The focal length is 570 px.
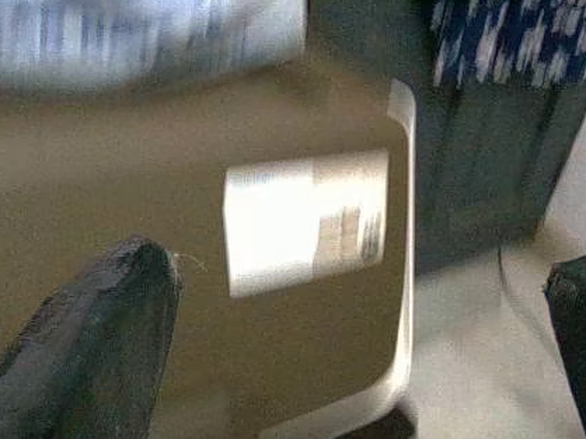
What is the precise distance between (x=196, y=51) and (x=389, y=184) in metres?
0.146

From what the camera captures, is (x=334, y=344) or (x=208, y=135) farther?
(x=334, y=344)

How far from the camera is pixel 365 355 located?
0.361 metres

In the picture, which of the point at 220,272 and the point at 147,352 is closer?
the point at 147,352

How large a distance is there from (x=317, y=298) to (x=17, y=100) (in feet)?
0.687

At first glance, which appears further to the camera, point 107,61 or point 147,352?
point 107,61

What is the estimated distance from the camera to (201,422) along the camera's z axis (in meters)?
0.313

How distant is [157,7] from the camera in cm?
32.6

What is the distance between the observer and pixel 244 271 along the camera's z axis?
0.976 feet

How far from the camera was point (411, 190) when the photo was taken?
341mm

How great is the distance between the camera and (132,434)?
0.081 metres

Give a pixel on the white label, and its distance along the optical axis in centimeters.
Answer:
[299,219], 30.6 centimeters

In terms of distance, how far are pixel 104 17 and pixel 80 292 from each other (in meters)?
0.284

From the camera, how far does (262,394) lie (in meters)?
0.328

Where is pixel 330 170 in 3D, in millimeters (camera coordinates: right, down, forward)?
(21, -26, 309)

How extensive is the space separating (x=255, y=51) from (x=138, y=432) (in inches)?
13.61

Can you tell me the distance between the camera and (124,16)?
1.051ft

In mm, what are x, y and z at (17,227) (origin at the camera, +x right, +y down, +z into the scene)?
(-117, 4, 245)
